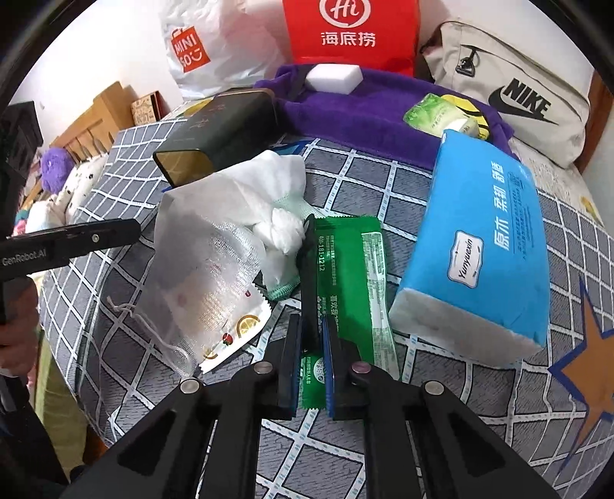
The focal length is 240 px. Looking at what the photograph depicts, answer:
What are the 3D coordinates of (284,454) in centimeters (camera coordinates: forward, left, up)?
(10.2, 1.6, -11.2)

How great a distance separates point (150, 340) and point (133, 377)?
0.04 metres

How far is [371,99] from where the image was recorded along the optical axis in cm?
27.9

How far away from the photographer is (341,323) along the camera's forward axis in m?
0.13

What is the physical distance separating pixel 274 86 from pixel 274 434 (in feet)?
1.28

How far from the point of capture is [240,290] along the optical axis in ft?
0.44

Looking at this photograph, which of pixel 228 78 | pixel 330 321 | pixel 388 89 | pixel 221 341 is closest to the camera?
pixel 330 321

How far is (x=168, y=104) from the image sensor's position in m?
0.57

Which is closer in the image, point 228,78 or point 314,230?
point 314,230

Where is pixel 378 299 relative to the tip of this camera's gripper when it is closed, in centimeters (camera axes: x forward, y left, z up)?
(0.5, -3.8, 1.4)

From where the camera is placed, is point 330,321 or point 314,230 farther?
point 314,230

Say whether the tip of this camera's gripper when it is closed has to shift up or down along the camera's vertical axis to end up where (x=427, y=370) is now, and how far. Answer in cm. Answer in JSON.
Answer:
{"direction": "down", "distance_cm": 2.7}

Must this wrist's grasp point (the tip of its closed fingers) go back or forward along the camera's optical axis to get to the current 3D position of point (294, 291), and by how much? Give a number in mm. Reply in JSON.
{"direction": "forward", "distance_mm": 19}

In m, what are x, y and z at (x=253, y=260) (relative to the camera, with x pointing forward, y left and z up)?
(0.134, 0.034, 0.001)

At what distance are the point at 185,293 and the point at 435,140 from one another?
0.779 feet

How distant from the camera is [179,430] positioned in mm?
44

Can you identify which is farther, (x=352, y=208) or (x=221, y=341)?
(x=352, y=208)

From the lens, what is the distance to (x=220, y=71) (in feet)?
0.99

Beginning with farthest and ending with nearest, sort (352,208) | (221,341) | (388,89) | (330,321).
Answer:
(388,89) → (352,208) → (221,341) → (330,321)

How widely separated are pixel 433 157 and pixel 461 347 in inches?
6.51

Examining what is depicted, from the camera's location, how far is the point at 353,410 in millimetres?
64

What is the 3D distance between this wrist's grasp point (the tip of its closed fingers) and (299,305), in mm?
19

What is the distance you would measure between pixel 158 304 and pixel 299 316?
0.385ft

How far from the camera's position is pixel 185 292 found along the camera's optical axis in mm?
148

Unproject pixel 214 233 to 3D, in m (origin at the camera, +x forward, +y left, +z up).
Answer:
(0.142, 0.062, 0.018)

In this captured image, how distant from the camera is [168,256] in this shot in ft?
0.50

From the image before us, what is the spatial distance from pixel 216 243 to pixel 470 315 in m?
0.14
